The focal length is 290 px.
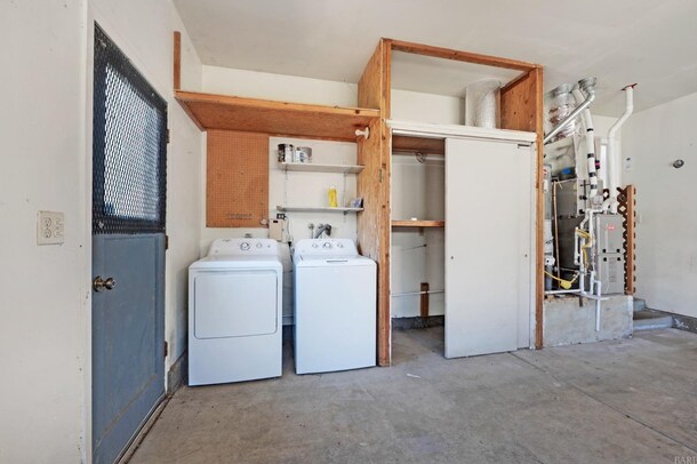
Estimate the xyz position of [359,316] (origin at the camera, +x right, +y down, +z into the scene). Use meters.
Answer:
(0.09, 0.70, 2.41)

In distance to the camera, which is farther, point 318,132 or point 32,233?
point 318,132

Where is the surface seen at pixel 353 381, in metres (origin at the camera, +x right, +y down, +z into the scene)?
(0.04, 1.17, 2.25)

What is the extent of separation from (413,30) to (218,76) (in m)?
1.90

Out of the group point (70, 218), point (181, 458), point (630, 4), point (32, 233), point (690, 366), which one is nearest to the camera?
point (32, 233)

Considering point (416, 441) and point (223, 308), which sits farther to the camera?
point (223, 308)

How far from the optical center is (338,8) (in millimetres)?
2153

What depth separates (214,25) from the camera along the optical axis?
2331 millimetres

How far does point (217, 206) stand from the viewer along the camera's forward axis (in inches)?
115

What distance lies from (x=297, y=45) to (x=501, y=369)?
332 cm

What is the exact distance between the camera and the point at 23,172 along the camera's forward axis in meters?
0.90

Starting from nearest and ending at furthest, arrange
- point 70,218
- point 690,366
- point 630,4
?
point 70,218
point 630,4
point 690,366

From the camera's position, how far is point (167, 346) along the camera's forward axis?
2002mm

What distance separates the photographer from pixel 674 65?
114 inches

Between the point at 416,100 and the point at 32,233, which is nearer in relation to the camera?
the point at 32,233

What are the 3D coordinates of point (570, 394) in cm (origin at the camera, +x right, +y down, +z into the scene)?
(158, 116, 205)

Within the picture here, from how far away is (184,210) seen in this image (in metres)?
2.40

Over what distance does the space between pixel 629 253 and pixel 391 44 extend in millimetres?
3481

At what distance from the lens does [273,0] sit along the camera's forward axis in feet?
6.83

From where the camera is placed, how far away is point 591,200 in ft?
10.8

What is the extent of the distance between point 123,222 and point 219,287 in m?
0.79

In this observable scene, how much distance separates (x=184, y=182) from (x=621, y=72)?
4420 mm

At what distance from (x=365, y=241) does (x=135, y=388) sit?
2.03 metres
